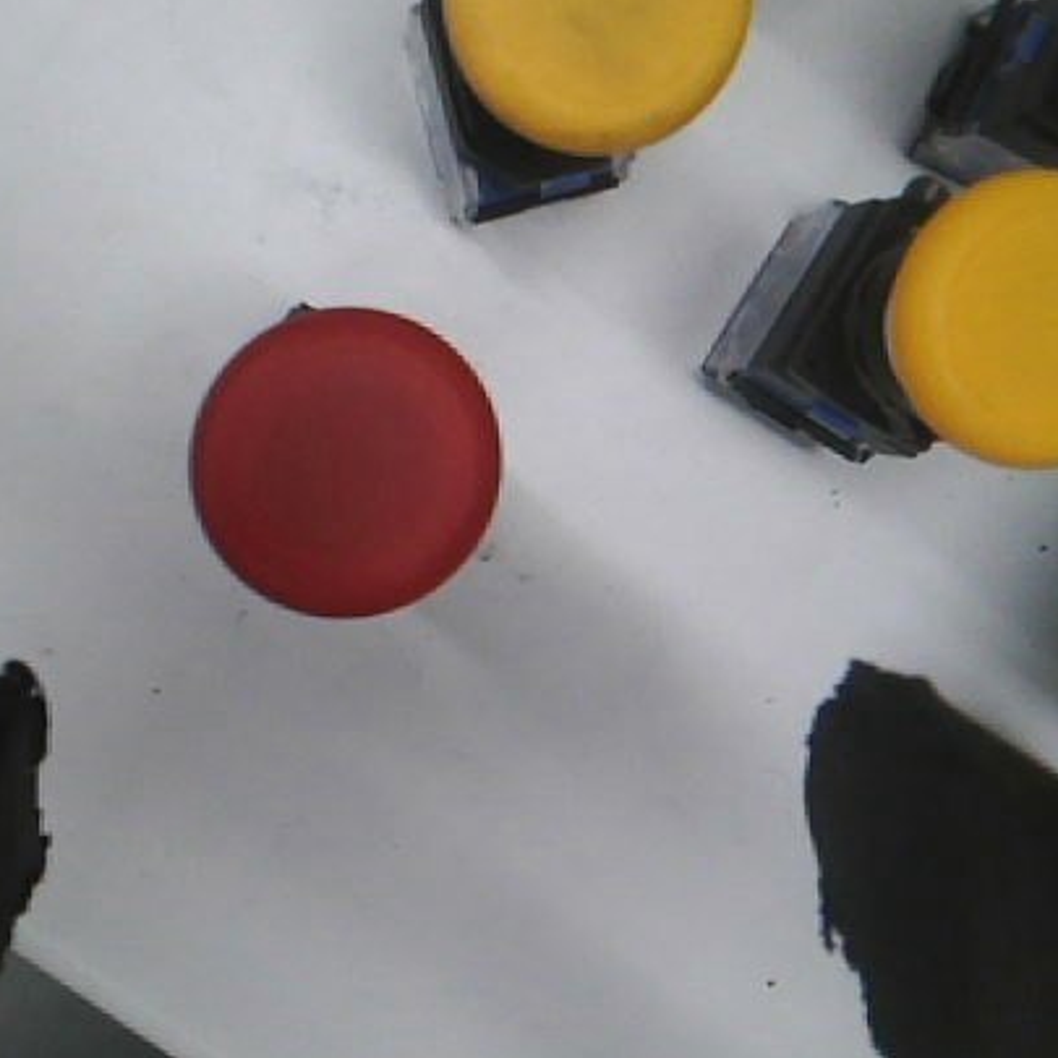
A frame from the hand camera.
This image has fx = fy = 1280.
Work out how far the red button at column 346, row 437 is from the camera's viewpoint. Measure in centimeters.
15 centimeters.
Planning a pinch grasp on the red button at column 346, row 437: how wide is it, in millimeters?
38 millimeters.
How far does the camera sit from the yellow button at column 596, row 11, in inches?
6 inches.
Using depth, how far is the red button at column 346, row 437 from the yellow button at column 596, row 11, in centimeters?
6 centimeters.
